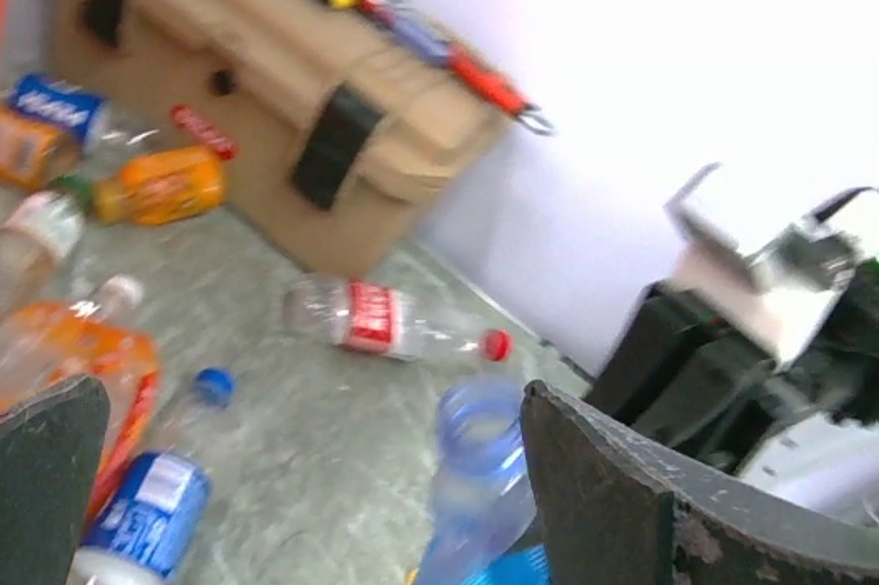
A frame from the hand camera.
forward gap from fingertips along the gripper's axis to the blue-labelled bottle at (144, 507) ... 10 cm
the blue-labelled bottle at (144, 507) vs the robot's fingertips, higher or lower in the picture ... lower
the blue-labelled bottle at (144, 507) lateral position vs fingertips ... 12 cm to the left
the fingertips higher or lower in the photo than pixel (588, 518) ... higher
